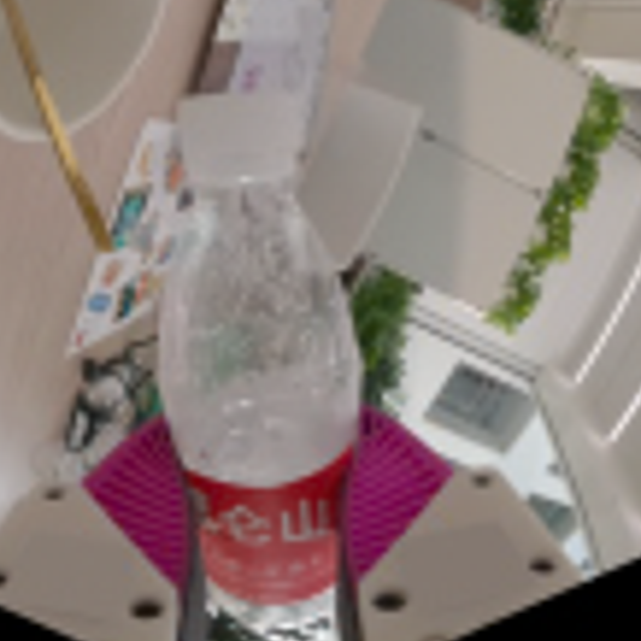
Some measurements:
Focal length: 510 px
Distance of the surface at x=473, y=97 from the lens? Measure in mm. approx. 2547 millimeters
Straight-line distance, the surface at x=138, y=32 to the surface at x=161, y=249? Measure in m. approx. 0.339 meters
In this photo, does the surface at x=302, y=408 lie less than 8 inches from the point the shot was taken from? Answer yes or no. yes
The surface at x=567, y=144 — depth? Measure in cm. approx. 252.6 centimeters
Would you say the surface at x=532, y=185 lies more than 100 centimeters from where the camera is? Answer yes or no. yes
